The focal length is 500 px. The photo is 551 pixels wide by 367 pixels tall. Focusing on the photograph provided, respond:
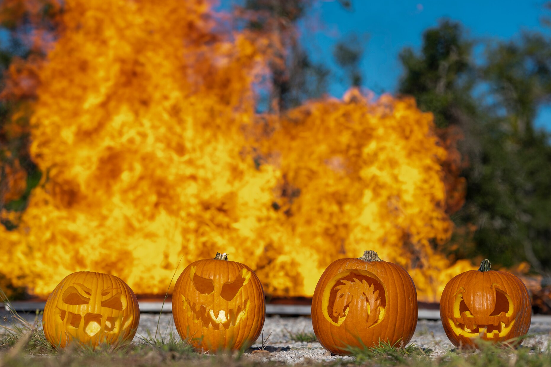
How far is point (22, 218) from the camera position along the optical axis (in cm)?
767

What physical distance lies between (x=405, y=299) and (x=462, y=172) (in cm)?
1022

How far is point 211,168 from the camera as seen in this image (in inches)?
290

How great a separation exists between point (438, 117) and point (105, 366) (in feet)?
37.8

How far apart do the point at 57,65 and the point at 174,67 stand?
2.02 m

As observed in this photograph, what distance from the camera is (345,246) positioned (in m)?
7.76

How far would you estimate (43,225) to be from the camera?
7.11 m

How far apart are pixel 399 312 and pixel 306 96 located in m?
9.51

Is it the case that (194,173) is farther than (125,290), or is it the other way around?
(194,173)

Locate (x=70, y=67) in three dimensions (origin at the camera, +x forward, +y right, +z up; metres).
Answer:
(8.16, -3.37, 1.92)

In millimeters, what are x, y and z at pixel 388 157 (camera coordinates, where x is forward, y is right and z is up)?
(7710, 1759, 396)

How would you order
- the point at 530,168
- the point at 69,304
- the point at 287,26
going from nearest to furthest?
1. the point at 69,304
2. the point at 287,26
3. the point at 530,168

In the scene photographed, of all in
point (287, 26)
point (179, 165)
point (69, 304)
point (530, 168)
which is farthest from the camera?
point (530, 168)

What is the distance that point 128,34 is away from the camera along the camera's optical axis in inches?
312

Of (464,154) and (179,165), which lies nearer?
(179,165)

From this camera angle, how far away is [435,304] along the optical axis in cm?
676

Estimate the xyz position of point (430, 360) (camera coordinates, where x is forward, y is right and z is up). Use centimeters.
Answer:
(309, 96, -110)

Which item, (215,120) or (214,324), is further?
(215,120)

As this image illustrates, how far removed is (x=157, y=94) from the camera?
793cm

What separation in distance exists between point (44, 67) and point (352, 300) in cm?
775

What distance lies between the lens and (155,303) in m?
6.36

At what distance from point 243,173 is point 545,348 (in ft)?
15.3

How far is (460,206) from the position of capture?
12322 mm
